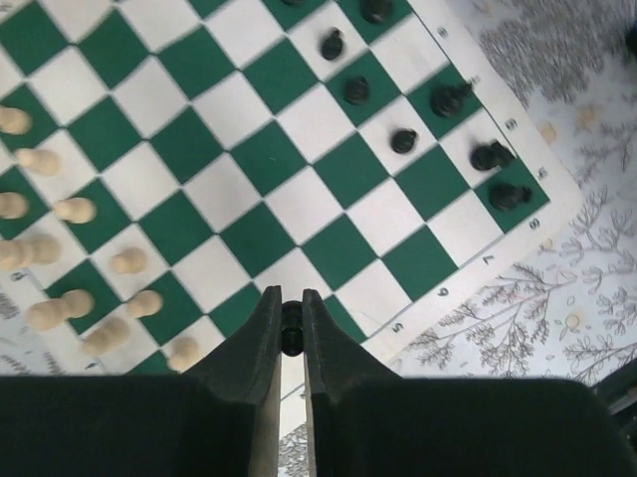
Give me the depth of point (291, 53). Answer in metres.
Approx. 0.267 m.

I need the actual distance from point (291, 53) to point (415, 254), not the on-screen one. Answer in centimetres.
Approx. 14.9 cm.

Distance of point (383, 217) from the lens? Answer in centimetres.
Approx. 27.5 cm.

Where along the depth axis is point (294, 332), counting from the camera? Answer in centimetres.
Approx. 12.5 cm.

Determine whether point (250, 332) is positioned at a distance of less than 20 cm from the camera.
Yes.

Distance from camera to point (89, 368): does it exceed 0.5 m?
No.

